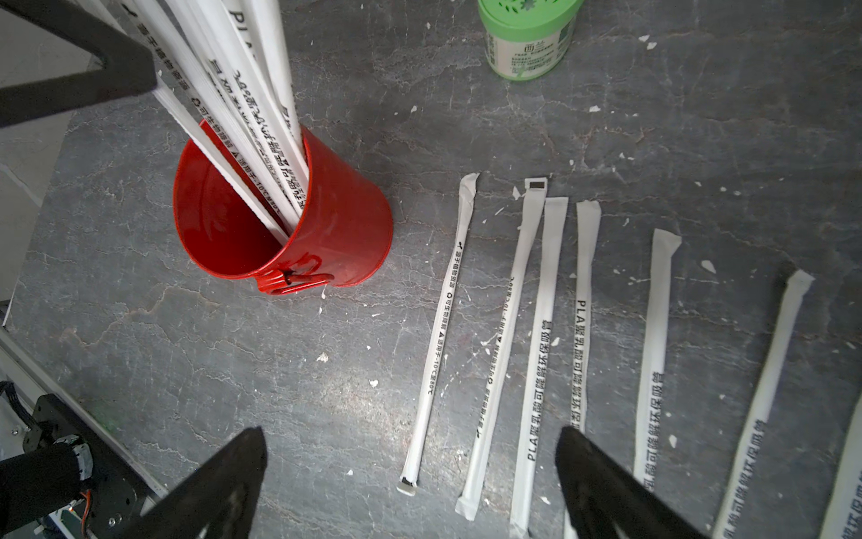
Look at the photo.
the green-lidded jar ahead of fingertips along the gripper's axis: 0.170 meters
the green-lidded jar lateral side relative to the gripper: right
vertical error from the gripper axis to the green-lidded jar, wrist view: up 0.125 meters
